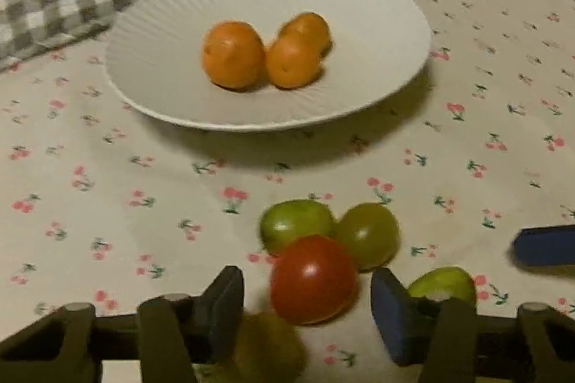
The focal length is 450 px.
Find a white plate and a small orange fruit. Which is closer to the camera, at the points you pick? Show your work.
White plate: pixel (380, 31), depth ≈ 29.9 cm
Small orange fruit: pixel (231, 52), depth ≈ 26.1 cm
Compare the depths: 26.1 < 29.9
Answer: small orange fruit
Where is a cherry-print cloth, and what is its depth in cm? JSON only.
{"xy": [34, 194], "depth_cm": 23.0}
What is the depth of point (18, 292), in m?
0.189
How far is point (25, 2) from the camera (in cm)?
31.0
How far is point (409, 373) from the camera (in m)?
0.169
